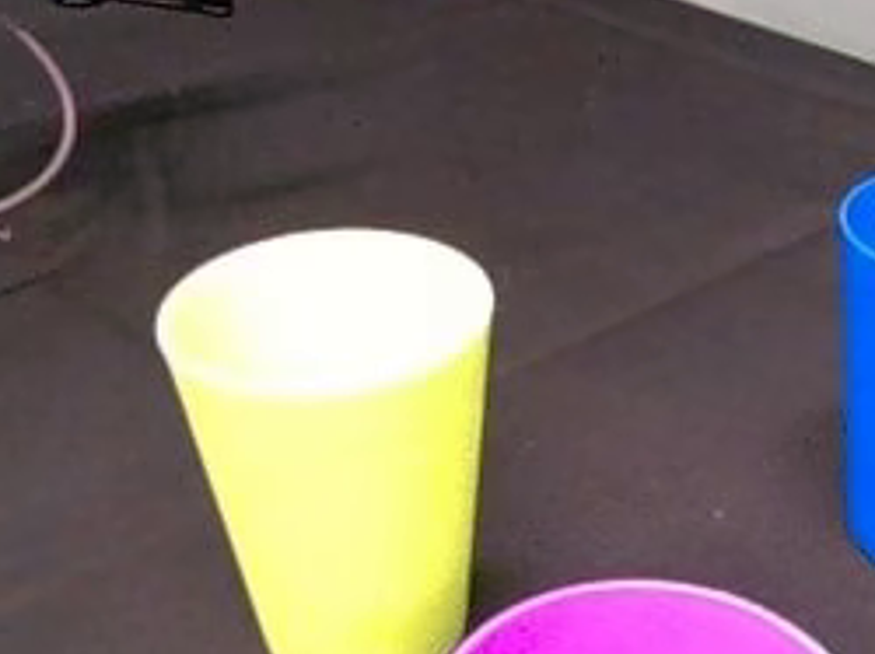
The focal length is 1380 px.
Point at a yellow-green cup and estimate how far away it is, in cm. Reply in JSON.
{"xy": [341, 575], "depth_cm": 26.6}
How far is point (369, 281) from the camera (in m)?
0.288
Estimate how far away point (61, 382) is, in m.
0.395
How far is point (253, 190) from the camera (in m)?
0.503
